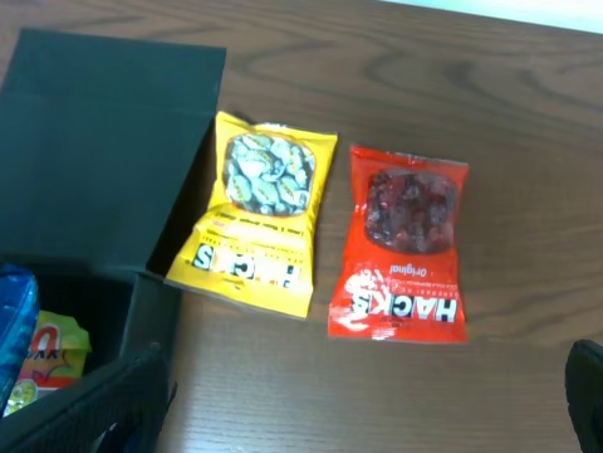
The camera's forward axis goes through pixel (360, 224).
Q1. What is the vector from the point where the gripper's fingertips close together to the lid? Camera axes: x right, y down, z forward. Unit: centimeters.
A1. (-24.0, -10.9, 25.6)

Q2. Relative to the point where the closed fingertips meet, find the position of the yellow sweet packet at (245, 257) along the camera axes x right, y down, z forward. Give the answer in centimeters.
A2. (-9.5, -0.8, 24.3)

